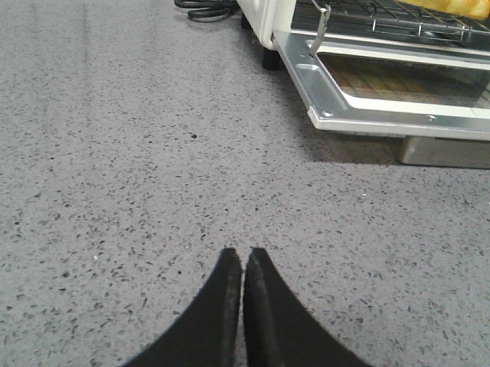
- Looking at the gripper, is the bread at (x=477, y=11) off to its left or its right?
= right
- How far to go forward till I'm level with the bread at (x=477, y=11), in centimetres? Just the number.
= 27.0
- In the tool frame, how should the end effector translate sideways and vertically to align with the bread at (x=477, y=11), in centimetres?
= right by 21.3; up by 8.4
